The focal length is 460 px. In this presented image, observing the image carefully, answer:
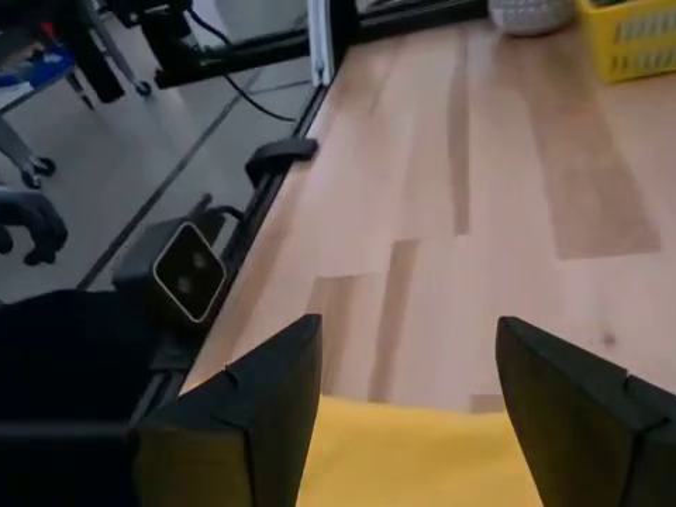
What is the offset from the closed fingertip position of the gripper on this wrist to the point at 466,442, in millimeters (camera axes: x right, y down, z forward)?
(28, 49, 53)

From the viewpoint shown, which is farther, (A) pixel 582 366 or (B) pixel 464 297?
(B) pixel 464 297

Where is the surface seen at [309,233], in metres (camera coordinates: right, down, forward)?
(-0.018, -0.013, 0.299)

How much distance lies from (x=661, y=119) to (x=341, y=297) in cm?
23.1

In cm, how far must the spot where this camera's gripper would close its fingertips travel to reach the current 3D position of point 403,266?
14.2

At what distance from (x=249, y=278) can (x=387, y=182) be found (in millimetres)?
113

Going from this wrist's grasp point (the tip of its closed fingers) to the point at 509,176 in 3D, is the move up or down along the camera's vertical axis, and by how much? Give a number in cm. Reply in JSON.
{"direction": "up", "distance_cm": 6.7}

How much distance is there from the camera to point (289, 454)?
0.080 meters

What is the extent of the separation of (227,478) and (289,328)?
44 millimetres

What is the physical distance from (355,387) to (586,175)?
0.181 meters

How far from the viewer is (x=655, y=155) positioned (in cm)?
25.2

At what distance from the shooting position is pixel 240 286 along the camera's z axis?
0.279 m

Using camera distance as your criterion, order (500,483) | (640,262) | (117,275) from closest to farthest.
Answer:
(500,483) → (640,262) → (117,275)

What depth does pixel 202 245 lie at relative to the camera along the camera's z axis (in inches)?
10.10

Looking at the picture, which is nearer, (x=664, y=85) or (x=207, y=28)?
(x=664, y=85)

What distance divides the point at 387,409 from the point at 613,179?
0.184 metres

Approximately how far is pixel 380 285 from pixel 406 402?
0.071 meters

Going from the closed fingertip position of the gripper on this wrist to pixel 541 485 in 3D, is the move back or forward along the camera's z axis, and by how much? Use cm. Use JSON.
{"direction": "back", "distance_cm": 2.6}

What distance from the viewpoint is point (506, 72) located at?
38.5cm

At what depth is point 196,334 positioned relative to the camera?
0.818ft

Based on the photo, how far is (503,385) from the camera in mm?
99

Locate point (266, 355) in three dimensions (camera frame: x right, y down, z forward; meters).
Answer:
(-0.013, 0.018, 0.083)

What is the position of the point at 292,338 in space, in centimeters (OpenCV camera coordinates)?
(-0.9, 1.7, 9.1)

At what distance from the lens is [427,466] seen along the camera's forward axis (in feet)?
0.520

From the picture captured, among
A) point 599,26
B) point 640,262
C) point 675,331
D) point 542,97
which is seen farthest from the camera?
point 542,97

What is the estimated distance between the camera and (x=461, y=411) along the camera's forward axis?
0.177 metres
